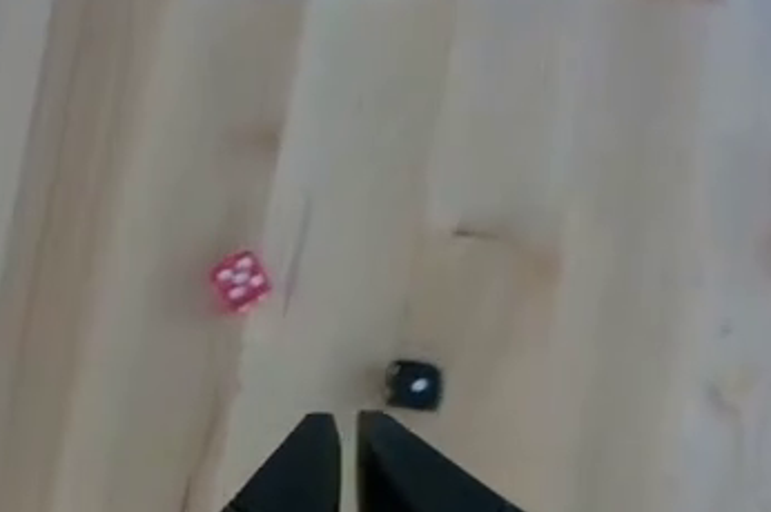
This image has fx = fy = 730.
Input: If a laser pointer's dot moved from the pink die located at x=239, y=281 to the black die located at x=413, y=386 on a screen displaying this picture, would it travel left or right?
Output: Right.
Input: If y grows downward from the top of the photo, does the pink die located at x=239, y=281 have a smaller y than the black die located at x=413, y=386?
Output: Yes.
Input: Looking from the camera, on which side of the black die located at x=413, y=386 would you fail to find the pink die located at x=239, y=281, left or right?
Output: Right.
